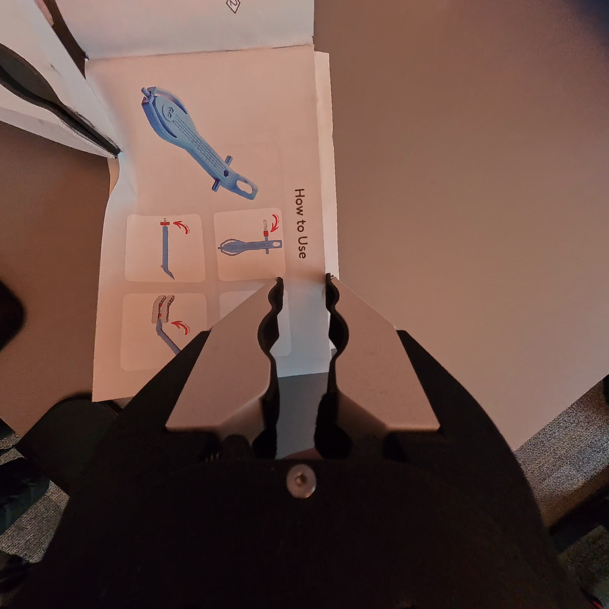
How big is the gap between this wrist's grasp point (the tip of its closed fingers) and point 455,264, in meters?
0.09

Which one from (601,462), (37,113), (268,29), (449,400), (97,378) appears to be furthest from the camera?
(601,462)

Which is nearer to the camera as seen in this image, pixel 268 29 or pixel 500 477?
pixel 500 477

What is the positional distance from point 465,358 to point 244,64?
0.22m

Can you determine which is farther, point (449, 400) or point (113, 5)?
point (113, 5)

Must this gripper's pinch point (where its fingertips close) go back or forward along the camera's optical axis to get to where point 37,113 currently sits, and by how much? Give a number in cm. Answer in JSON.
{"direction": "back", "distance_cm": 4.2}

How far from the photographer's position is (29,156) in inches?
6.11

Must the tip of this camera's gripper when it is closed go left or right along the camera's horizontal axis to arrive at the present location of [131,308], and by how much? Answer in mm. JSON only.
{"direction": "left", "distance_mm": 110}

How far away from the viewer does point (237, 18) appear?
13.4 cm

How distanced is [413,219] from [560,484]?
1339 millimetres

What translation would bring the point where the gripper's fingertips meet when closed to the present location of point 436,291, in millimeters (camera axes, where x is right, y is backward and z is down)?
(82, -6, 7)

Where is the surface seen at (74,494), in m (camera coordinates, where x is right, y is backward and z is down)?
(-0.045, -0.051, 0.037)

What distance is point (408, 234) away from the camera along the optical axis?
0.16 metres

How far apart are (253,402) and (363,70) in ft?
0.61

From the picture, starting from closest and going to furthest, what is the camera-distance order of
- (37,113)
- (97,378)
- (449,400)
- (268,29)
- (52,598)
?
1. (52,598)
2. (449,400)
3. (37,113)
4. (268,29)
5. (97,378)

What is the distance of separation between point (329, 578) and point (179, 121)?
0.20 meters

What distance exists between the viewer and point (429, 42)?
0.475 ft

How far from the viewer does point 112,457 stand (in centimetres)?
5.6

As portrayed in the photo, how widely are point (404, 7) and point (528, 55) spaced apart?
0.07 metres

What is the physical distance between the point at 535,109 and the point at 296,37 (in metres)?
0.14

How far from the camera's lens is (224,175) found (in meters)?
0.15

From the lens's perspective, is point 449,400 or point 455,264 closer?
point 449,400

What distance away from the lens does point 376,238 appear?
156mm

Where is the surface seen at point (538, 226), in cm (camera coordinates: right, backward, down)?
(14.0, -15.3, -4.7)

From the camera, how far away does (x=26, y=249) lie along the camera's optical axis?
0.528 feet

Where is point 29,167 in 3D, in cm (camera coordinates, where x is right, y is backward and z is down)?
(-16.8, -15.6, -8.4)

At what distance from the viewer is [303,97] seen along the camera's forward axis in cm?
14.9
